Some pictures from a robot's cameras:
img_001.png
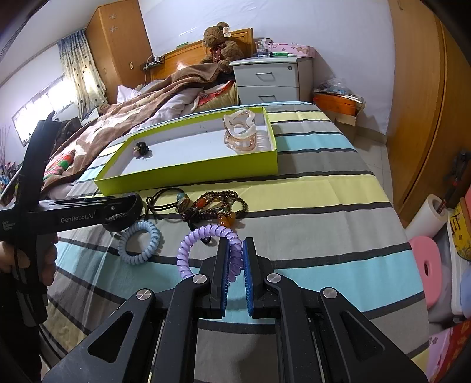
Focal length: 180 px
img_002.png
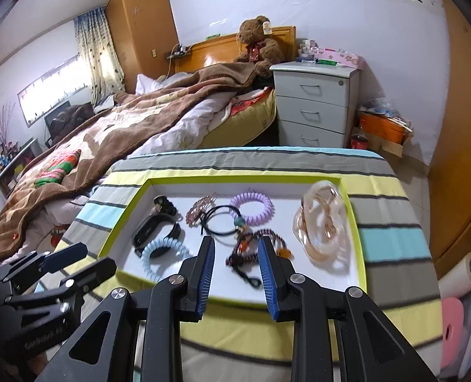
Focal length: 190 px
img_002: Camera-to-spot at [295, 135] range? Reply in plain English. The z-distance from the camera to the spot at [295, 135] is 100.3 cm.
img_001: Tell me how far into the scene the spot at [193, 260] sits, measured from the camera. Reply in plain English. Measured from the camera, the spot at [193, 260] is 15.0 cm away.
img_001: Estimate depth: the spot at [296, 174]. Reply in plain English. Measured from the camera, the spot at [296, 174] is 20.1 cm away.
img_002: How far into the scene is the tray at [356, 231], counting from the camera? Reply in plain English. In camera coordinates, the tray at [356, 231] has a depth of 15.8 cm.
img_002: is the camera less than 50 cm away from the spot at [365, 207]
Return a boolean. true
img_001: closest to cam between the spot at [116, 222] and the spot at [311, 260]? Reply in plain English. Comparing how far the spot at [116, 222] and the spot at [311, 260] are from the camera, the nearer is the spot at [311, 260].
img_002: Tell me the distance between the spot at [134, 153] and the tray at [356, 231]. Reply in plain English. The real-world distance between the spot at [134, 153] and the tray at [356, 231] is approximately 63.4 cm.
